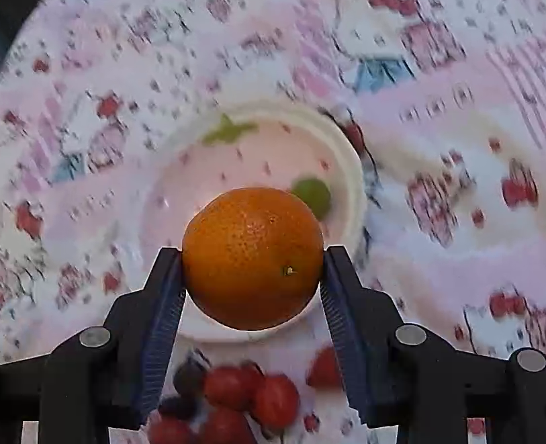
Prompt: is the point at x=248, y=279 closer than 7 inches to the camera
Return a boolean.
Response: true

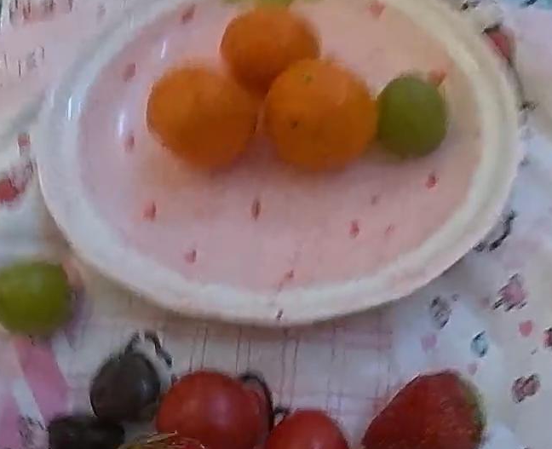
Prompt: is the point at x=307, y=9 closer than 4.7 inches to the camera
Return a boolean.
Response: false

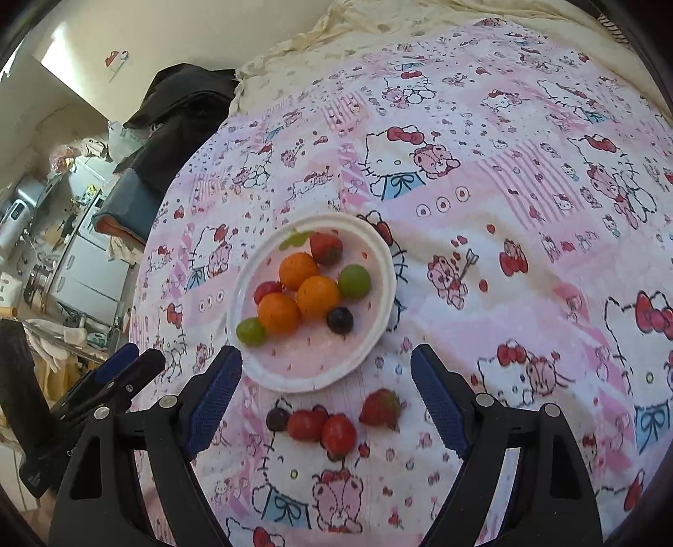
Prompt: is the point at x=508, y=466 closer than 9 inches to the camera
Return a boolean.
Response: true

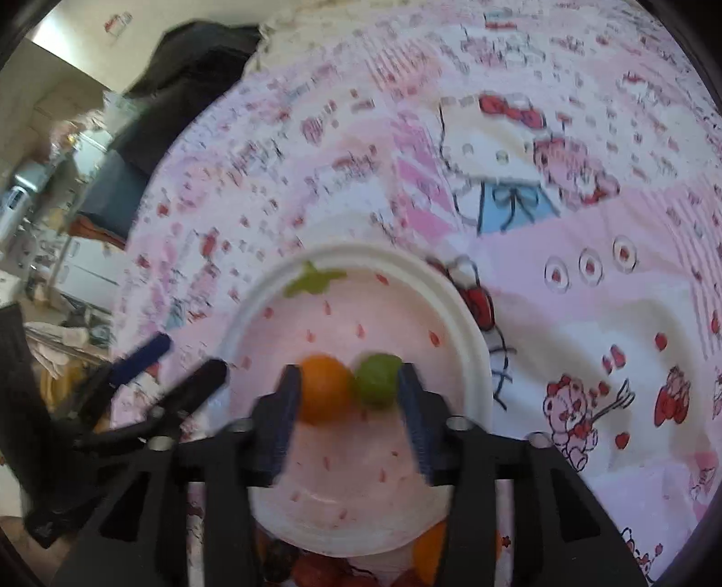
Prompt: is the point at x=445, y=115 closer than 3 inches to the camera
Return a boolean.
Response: false

